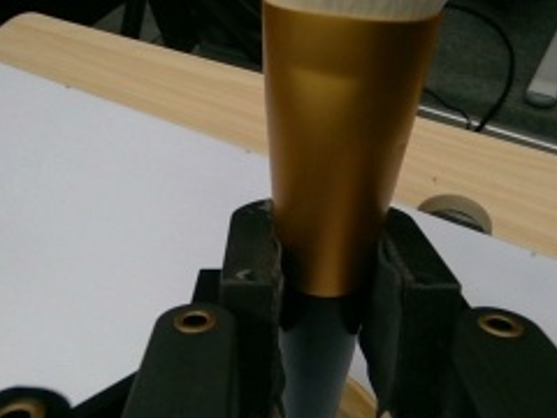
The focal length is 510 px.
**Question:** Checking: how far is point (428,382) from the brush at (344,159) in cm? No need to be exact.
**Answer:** approx. 4 cm

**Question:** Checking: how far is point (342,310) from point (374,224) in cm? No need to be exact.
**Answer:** approx. 2 cm

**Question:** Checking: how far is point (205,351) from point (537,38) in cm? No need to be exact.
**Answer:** approx. 149 cm

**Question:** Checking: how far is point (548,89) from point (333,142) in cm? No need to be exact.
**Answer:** approx. 127 cm

